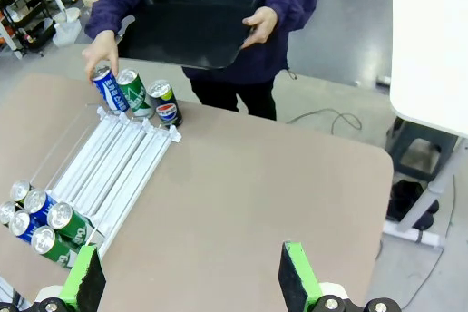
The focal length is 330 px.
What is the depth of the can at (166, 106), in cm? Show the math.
Real span ≈ 10.9 cm
Edge pixels: (156, 80), (174, 124)
Span in the image = √((174 − 156)² + (124 − 80)²) = 48 px
Distance from the camera = focal length × real span ÷ span in the image = 330 × 10.9 ÷ 48 = 74.9 cm
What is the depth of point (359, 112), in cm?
173.7
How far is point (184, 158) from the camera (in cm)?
71.7
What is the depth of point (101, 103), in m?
0.882
